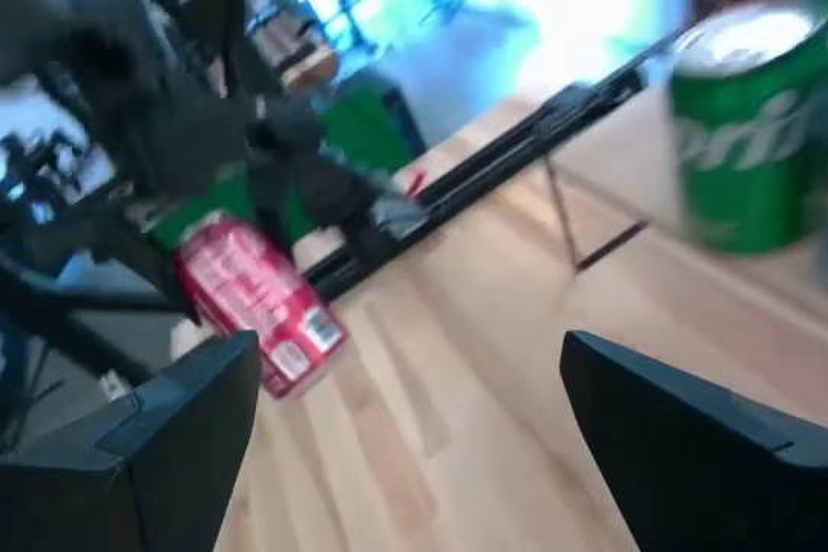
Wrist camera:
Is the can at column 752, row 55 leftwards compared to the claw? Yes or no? No.
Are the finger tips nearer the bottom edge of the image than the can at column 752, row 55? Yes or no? Yes.
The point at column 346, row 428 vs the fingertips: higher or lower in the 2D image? In the 2D image, the point at column 346, row 428 appears lower than the fingertips.
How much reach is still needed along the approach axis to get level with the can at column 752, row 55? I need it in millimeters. Roughly 140mm ahead of the tips.
